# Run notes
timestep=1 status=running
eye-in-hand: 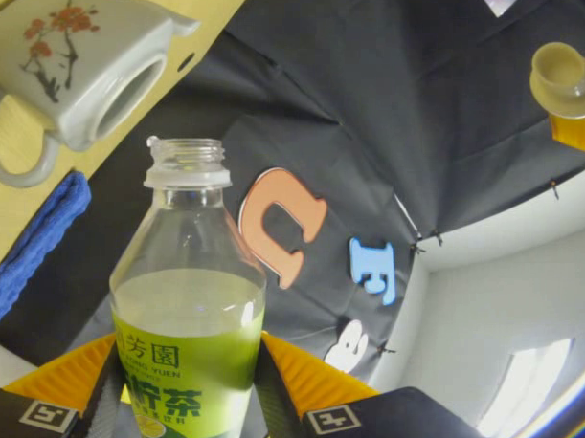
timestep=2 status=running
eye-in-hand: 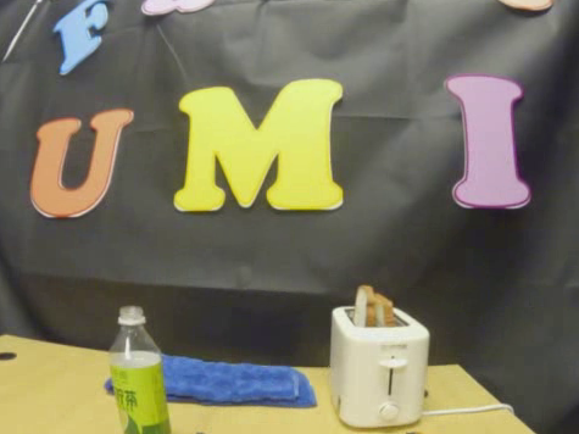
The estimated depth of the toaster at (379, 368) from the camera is 42.9 centimeters.
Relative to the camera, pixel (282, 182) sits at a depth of 72.6 centimeters.
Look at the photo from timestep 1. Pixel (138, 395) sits 9.6 centimeters from the camera.
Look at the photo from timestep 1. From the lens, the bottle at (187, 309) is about 9.1 centimeters away.
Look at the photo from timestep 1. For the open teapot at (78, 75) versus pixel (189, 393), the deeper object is pixel (189, 393).
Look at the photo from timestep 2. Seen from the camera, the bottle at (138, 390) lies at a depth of 33.0 centimeters.
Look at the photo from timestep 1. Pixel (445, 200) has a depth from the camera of 120.1 centimeters.
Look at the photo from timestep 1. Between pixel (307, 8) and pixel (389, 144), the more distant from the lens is pixel (389, 144).
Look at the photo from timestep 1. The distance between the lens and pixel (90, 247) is 49.9 centimeters.
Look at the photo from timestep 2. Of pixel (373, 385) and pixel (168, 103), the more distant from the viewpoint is pixel (168, 103).
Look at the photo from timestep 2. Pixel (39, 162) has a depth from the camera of 89.1 centimeters.
